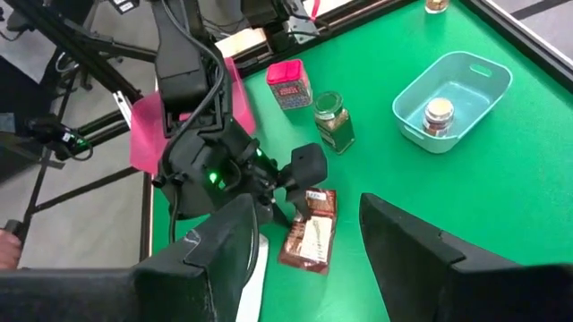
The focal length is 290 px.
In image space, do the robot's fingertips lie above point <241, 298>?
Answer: Yes.
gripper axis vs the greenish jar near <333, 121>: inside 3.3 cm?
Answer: No
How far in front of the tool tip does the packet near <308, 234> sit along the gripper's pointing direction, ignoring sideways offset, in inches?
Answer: 10.6 in more.
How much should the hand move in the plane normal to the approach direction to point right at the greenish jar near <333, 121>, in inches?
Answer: The gripper should go 2.3 in to the right and 1.6 in down.
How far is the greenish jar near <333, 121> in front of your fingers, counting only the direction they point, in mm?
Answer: Approximately 321 mm.
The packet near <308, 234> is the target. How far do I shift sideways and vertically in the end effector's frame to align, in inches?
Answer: Aligning the claw with the packet near <308, 234> in the tool frame takes 0.9 in to the right and 7.9 in down.
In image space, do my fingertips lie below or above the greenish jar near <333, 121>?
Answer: The fingertips appear below the greenish jar near <333, 121> in the picture.
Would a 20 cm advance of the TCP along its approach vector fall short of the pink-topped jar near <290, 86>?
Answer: Yes
